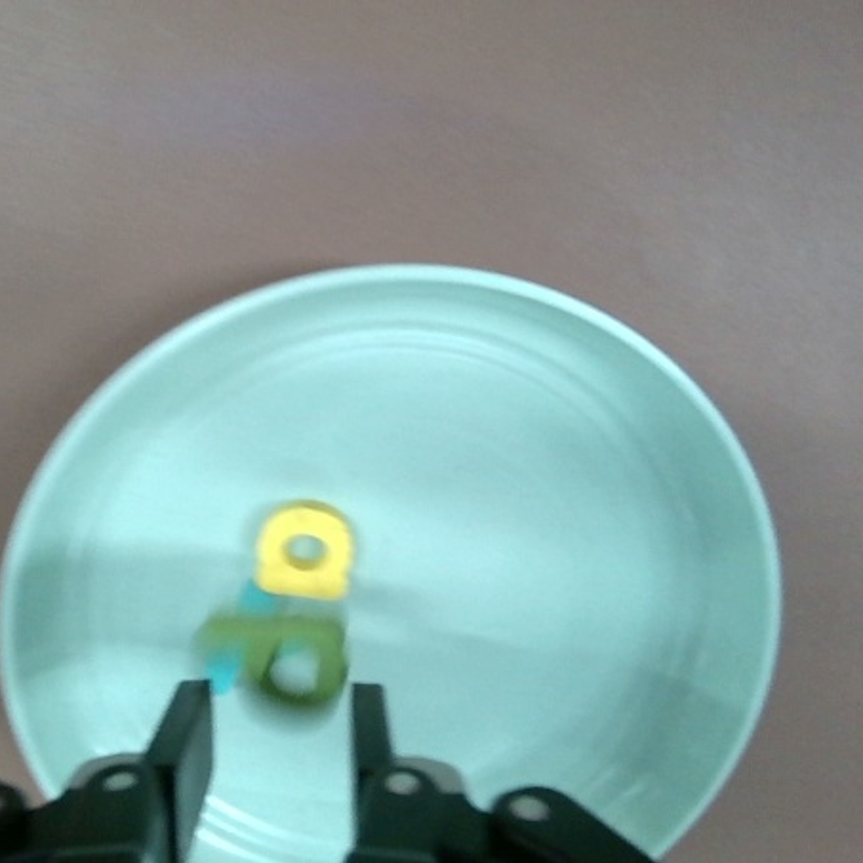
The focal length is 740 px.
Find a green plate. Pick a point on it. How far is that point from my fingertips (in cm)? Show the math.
Where the fingertips would meet: pixel (283, 728), depth ≈ 16.4 cm
Green plate: pixel (566, 595), depth ≈ 20.8 cm
Forward = object depth − fingertip depth = 20.8 − 16.4 = 4.4 cm
Right of the fingertips ≈ 7.7 cm
Down from the fingertips ≈ -2.2 cm
Total distance = √(forward² + right² + down²) = √(4.4² + 7.7² + (-2.2)²) = 9.1 cm
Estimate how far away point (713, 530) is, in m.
0.190
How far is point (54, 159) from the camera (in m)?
0.176
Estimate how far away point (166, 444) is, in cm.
18.7
